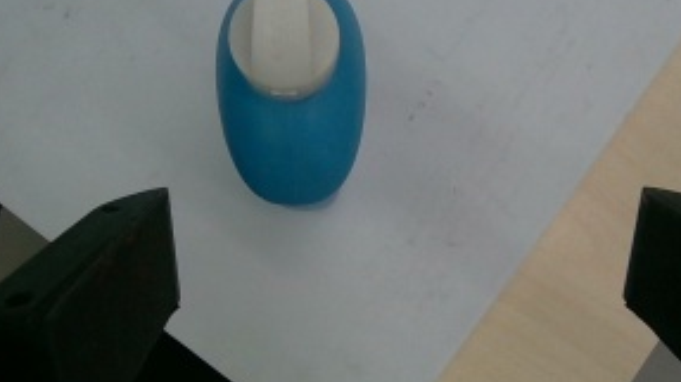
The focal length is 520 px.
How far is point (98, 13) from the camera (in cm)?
33.8
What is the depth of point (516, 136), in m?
0.346
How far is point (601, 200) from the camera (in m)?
0.365
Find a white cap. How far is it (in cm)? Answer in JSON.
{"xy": [283, 24], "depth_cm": 14.3}
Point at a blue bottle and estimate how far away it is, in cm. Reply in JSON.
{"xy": [290, 62], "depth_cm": 14.6}
